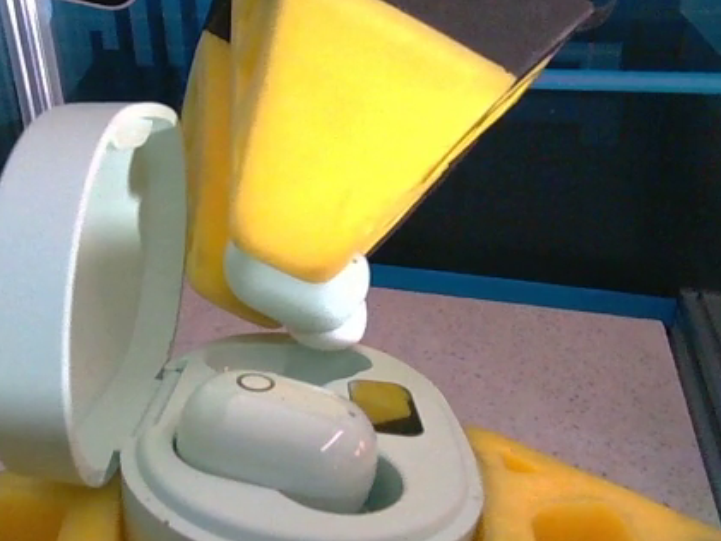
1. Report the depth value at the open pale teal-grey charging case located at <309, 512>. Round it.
6 centimetres
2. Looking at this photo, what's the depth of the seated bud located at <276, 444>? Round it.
6 centimetres
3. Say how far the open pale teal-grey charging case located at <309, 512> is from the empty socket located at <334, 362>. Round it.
4 centimetres
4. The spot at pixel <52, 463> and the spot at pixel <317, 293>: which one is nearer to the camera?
the spot at pixel <52, 463>
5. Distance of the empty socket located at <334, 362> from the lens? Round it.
10 centimetres
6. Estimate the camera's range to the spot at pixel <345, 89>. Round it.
8 centimetres
